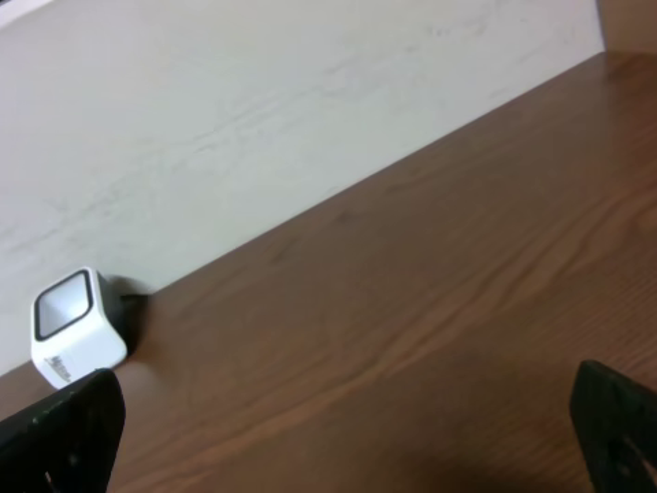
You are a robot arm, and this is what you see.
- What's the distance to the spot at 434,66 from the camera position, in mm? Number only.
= 567
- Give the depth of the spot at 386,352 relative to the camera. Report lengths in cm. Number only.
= 33.7
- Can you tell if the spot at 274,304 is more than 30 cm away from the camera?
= Yes.
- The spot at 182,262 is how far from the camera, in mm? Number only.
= 610
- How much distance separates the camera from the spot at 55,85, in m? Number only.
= 0.498
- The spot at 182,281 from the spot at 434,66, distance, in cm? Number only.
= 43.7
